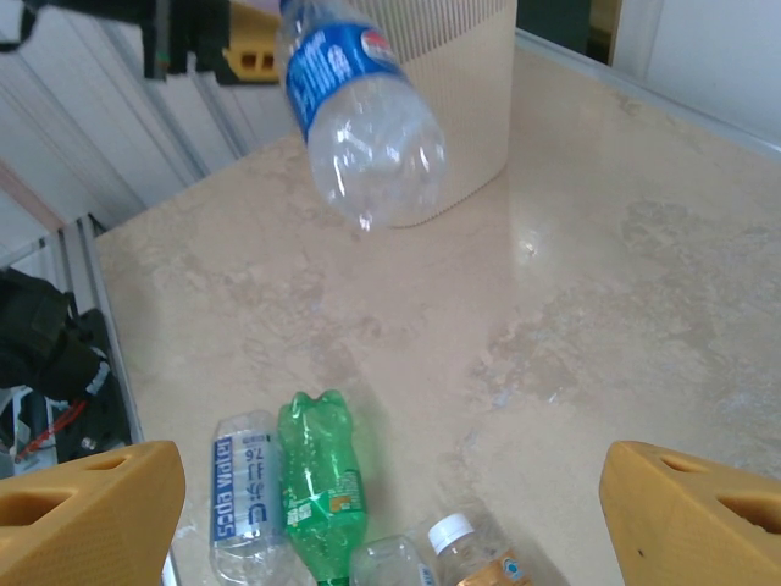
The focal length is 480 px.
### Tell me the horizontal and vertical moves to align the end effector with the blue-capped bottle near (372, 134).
left 0.9 cm, then up 3.8 cm

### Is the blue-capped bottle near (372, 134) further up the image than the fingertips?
yes

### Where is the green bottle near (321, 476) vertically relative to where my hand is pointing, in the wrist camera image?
down 21.3 cm

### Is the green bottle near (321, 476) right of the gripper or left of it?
left

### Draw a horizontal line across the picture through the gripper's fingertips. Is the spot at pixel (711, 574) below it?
yes

